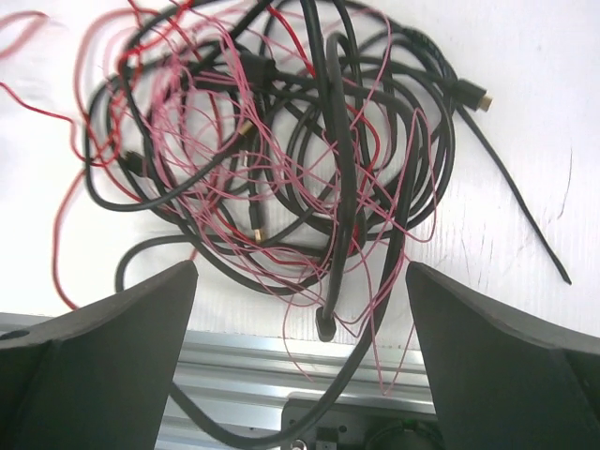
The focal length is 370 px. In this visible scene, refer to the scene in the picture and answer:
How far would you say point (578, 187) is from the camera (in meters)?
0.26

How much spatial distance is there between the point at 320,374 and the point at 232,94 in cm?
23.9

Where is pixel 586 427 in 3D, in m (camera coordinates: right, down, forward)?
(0.047, 0.033, 0.060)

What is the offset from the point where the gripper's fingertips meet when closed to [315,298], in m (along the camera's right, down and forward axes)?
(0.013, 0.038, 0.147)

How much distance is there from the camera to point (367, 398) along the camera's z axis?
295mm

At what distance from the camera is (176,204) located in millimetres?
305

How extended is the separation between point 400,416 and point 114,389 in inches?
9.92

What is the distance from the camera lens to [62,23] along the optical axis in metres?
0.32

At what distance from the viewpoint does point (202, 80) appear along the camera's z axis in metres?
0.28

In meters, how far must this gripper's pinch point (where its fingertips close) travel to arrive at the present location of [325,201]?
0.14

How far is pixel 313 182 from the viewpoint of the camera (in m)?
0.29

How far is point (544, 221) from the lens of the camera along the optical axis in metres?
0.27

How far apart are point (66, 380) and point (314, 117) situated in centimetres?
24.9

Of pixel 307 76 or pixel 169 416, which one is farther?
pixel 169 416

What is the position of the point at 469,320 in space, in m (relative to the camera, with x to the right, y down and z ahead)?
(0.044, 0.024, 0.095)

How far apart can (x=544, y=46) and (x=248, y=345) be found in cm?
32.3

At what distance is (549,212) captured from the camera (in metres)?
0.27

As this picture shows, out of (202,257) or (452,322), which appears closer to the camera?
(452,322)

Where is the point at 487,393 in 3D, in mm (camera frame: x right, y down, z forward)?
(44, 39, 86)

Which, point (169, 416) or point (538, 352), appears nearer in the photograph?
point (538, 352)

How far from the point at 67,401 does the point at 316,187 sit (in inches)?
9.34

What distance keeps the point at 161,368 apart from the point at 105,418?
0.107ft

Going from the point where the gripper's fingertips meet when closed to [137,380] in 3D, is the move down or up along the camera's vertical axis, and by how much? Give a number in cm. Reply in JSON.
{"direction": "down", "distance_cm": 2.4}

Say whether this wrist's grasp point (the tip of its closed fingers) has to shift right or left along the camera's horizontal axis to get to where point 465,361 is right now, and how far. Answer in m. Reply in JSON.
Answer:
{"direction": "right", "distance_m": 0.045}

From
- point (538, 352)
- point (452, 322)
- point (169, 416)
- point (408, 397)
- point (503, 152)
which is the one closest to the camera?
point (538, 352)

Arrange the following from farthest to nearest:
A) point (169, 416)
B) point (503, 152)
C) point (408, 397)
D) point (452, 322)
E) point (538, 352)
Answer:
point (169, 416), point (408, 397), point (503, 152), point (452, 322), point (538, 352)

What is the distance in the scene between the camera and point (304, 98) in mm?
275
